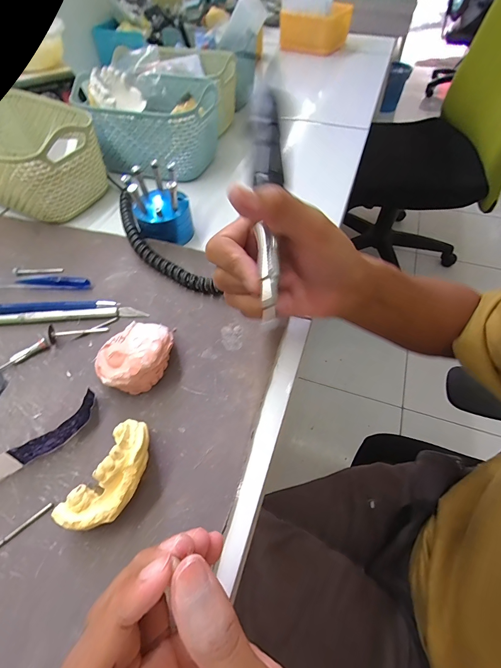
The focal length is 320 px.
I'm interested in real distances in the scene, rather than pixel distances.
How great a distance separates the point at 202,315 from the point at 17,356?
0.514 ft

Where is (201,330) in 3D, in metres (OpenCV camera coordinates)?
(-0.043, -0.003, 0.285)

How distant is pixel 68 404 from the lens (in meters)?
0.246

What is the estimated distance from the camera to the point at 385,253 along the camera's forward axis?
4.611 ft

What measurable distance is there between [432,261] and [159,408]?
4.829 feet

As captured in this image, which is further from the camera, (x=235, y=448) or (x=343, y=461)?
(x=343, y=461)

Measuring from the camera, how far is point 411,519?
387 mm

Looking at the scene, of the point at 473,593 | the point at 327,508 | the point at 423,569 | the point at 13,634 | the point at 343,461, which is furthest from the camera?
the point at 343,461

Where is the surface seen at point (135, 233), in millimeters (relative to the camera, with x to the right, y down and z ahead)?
(-122, -106, 339)

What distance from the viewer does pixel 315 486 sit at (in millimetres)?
472

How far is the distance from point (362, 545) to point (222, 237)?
0.417 meters

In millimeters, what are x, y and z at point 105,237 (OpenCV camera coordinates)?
(-162, -107, 358)

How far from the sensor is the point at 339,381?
1.093 meters

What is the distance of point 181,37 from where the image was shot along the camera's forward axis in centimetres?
53.2

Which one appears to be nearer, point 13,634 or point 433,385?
point 13,634

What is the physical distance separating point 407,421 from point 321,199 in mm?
750

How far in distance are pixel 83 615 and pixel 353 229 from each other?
1536 mm

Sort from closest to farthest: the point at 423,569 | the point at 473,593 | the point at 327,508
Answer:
the point at 473,593 → the point at 423,569 → the point at 327,508

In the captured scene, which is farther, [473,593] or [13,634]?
[473,593]

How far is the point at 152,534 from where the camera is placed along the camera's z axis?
196 mm

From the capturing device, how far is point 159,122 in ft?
1.180

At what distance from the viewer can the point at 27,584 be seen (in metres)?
0.183

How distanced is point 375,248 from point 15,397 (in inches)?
55.75
